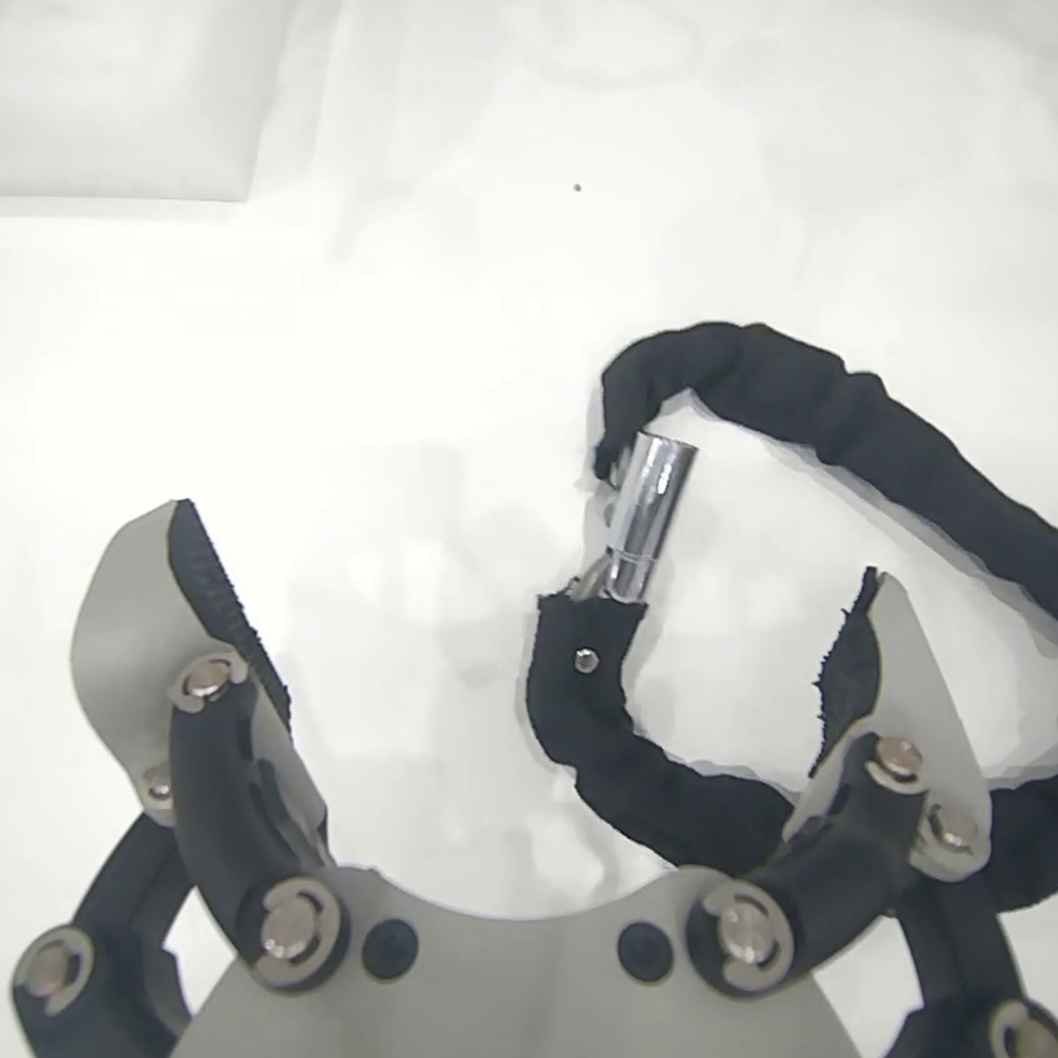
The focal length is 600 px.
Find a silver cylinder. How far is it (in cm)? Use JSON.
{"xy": [656, 470], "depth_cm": 17.3}
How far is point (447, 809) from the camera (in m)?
0.190
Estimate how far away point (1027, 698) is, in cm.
20.0
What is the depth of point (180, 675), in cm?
8.4
